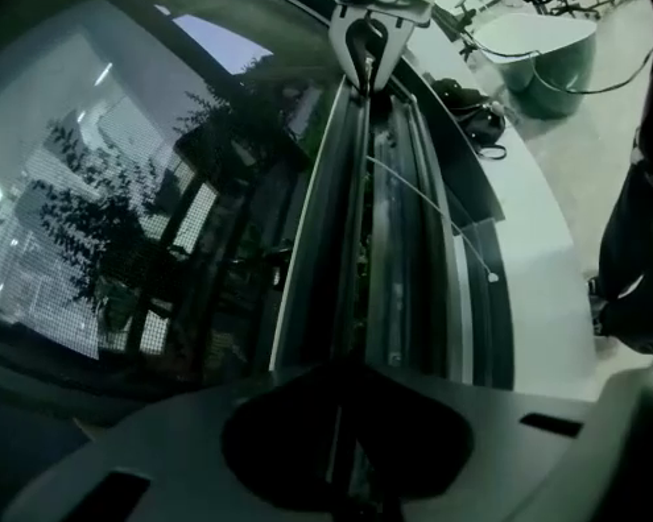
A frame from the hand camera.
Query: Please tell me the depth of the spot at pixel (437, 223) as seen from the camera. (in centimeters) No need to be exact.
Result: The spot at pixel (437, 223) lies at roughly 22 centimeters from the camera.
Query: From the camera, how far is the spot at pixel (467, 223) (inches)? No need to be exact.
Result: The range from the camera to the spot at pixel (467, 223) is 28 inches.
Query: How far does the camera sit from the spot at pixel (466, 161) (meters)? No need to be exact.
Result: The spot at pixel (466, 161) appears at a camera distance of 0.49 meters.
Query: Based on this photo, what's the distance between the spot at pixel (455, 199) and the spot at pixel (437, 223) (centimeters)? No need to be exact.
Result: The actual distance between the spot at pixel (455, 199) and the spot at pixel (437, 223) is close to 56 centimeters.
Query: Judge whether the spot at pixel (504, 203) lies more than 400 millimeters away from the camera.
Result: Yes.
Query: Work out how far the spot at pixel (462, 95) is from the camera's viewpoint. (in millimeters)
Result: The spot at pixel (462, 95) lies at roughly 648 millimeters from the camera.
